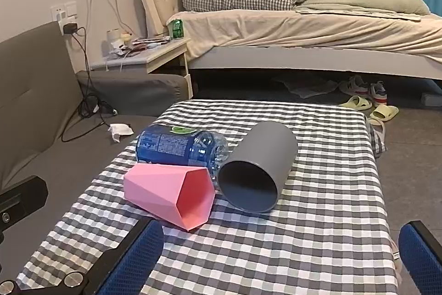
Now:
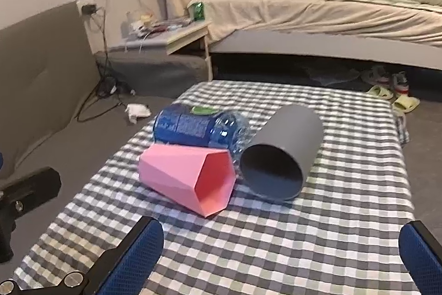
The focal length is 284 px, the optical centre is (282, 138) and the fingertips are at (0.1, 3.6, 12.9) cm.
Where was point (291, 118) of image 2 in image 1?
[265, 135]
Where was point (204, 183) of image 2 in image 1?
[185, 199]
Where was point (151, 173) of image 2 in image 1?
[135, 191]
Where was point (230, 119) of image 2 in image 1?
[207, 137]
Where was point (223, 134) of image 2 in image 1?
[202, 152]
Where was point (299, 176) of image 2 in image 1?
[274, 189]
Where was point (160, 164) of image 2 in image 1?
[143, 182]
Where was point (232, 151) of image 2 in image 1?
[210, 168]
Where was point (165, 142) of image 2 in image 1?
[147, 161]
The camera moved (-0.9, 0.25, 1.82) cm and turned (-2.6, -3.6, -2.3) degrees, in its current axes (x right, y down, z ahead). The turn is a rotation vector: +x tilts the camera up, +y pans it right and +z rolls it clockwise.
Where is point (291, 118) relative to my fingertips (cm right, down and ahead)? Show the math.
In image 1: (265, 135)
Lens distortion: small
With the camera's turn undone = (265, 135) rotated by (2.6, 3.6, 2.3) degrees = (283, 122)
Disparity in x = 283 - 291 = -8 px, too small to triangulate
Depth by eye ≈ 30.9 cm
Right of the camera = (x - centre x) × depth / focal length = (291 - 282) × 30.9 / 284 = 1.0 cm
Down from the camera = (y - centre y) × depth / focal length = (118 - 138) × 30.9 / 284 = -2.2 cm
Offset = (right, down, depth) - fingertips = (1.0, -2.2, 30.9) - (0.1, 3.6, 12.9) = (0.9, -5.8, 18.0) cm
Between the fingers? no
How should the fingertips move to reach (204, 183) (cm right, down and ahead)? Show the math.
In image 1: (185, 199)
Lens distortion: small
With the camera's turn undone = (185, 199) rotated by (2.6, 3.6, 2.3) degrees = (203, 181)
Disparity in y = 181 - 183 = -2 px, too small to triangulate
Depth by eye ≈ 26.5 cm
Right of the camera ≈ -7.6 cm
Down from the camera ≈ 4.3 cm
Offset = (right, down, depth) - fingertips = (-7.6, 4.3, 26.5) - (0.1, 3.6, 12.9) = (-7.7, 0.7, 13.6) cm
Between the fingers? no
